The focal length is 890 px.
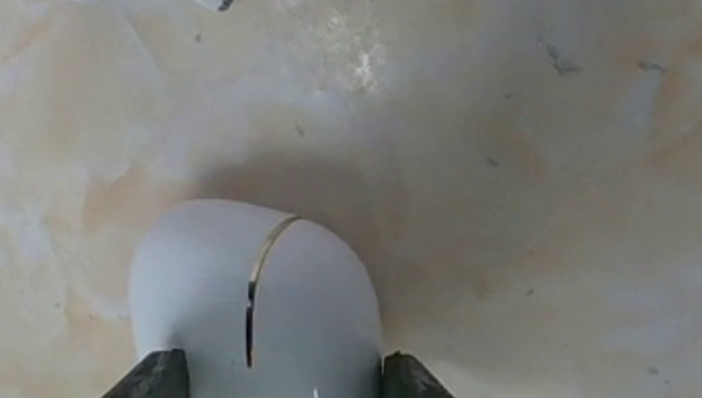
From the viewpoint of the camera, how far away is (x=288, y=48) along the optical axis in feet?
0.457

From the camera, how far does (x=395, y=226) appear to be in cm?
14.7

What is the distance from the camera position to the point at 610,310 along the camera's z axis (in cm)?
14.0

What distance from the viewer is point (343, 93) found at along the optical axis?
140 millimetres

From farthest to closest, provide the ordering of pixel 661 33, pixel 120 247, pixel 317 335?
1. pixel 120 247
2. pixel 317 335
3. pixel 661 33

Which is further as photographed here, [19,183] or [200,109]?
[19,183]

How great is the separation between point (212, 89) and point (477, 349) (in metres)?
0.063

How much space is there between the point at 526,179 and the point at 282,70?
0.041 metres

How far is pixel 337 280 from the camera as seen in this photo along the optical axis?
5.64 inches

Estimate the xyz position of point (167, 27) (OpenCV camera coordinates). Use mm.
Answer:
(-30, -28, 146)

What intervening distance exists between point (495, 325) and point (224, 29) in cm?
6.5

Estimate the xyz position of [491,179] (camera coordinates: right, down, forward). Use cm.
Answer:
(2.1, -0.3, 13.7)

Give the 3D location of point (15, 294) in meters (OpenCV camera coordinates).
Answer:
(-0.075, 0.021, 0.190)

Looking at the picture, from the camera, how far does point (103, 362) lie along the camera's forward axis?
19.0cm

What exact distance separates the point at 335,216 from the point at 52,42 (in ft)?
0.194

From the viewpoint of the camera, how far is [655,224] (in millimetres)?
131

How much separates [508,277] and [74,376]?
0.106 metres

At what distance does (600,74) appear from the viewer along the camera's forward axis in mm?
125

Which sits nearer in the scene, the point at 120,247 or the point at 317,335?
the point at 317,335

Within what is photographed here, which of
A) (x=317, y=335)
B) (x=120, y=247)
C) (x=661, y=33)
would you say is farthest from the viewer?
(x=120, y=247)

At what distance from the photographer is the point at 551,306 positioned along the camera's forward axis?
143 mm

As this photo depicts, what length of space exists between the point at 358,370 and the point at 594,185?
47 millimetres
